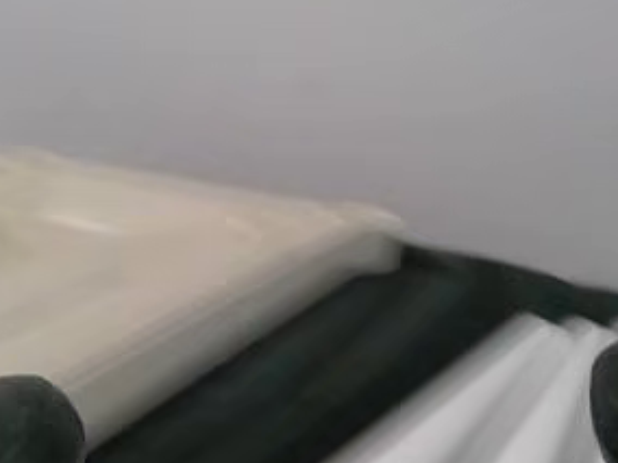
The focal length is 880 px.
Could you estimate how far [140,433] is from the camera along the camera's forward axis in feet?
1.143

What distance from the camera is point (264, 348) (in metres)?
0.459

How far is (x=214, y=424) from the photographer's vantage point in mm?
366

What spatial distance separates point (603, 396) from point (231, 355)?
357 mm

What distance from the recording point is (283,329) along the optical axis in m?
0.493

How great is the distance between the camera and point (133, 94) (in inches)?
31.45

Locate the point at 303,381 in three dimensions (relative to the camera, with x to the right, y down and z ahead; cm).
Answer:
(-0.3, 7.4, 42.7)

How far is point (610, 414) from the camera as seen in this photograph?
9.4 centimetres

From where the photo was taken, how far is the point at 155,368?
380 millimetres

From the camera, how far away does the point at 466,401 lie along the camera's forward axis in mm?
384

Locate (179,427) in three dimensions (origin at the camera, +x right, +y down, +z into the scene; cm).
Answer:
(-5.5, 8.2, 36.1)

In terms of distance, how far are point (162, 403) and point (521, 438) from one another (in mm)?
151

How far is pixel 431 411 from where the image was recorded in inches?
14.44

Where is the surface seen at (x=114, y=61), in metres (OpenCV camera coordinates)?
(-0.177, -0.152, 0.801)
